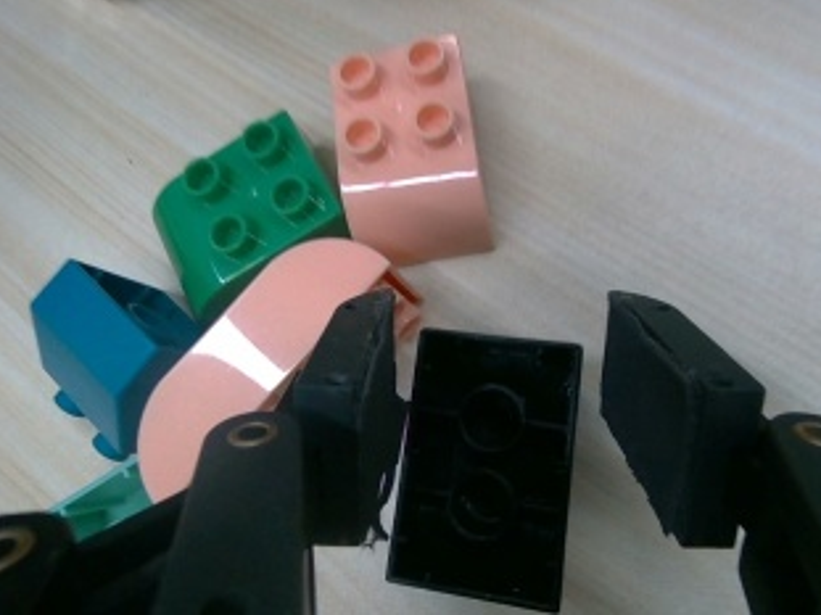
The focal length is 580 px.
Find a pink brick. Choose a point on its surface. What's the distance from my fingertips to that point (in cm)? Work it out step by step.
Where the fingertips would meet: pixel (495, 331), depth ≈ 11.2 cm
Pink brick: pixel (415, 199), depth ≈ 12.8 cm
Ahead = object depth - fingertip depth = 12.8 - 11.2 = 1.6 cm
Right of the fingertips ≈ -1.7 cm
Down from the fingertips ≈ -2.9 cm
Straight-line distance = sqrt(ahead^2 + right^2 + down^2) = sqrt(1.6^2 + (-1.7)^2 + (-2.9)^2) = 3.7 cm
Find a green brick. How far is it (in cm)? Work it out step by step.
Pixel: (252, 199)
Opposite edges: (173, 259), (318, 168)
Span in the image = sqrt((318 - 173)^2 + (259 - 168)^2) = 171 px
Actual span ≈ 4.2 cm
Depth = focal length * actual span / span in the image = 580 * 4.2 / 171 = 14.2 cm
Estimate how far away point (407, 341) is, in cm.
13.9
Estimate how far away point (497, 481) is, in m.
0.09
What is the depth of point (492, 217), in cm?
14.3
